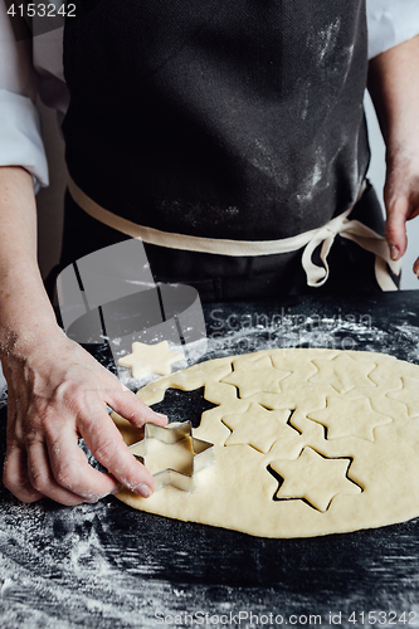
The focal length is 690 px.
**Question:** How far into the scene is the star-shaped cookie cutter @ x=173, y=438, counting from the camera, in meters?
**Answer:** ~0.612 meters

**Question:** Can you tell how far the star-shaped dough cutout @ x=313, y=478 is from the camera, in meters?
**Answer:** ~0.575 meters

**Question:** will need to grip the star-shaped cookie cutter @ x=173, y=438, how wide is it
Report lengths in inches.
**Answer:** ~2.5 inches

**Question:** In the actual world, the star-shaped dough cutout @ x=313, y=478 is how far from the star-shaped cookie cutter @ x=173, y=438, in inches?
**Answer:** ~5.0 inches

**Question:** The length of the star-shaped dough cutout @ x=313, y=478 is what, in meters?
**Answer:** ~0.076 meters

